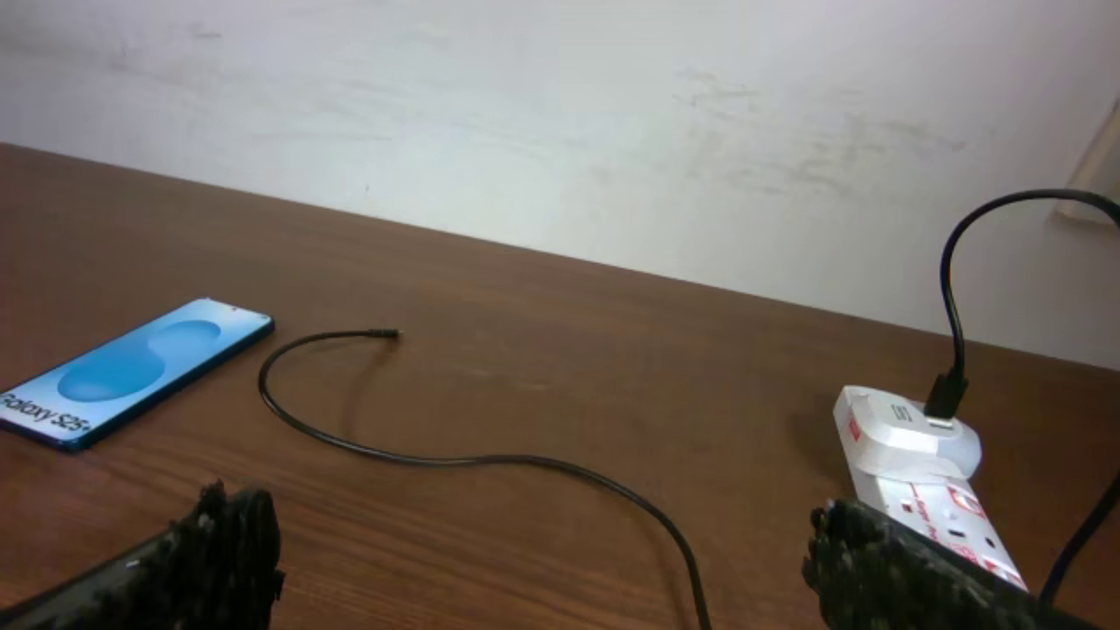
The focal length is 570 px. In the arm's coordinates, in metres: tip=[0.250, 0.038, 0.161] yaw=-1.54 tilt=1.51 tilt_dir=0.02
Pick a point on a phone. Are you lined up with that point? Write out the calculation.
Phone: pixel (63, 410)
Spot straight below the gripper: below the image
Gap right in the image ~ -0.270 m
Gap up in the image ~ 0.191 m
Image right, in the arm's axes = (cos(yaw), sin(yaw)) = (cos(-1.54), sin(-1.54)) = (0.031, -1.000)
Image up, in the arm's axes = (-sin(yaw), cos(yaw)) = (1.000, 0.031)
Move = gap right * image right + gap up * image up = -0.270 * (0.031, -1.000) + 0.191 * (1.000, 0.031) = (0.183, 0.276) m
Target = tip + move = (0.250, 0.038) + (0.183, 0.276) = (0.433, 0.314) m
Length of the move = sqrt(0.183**2 + 0.276**2) = 0.331 m
Lined up (within 0.02 m)? 0.331 >= 0.02, so no
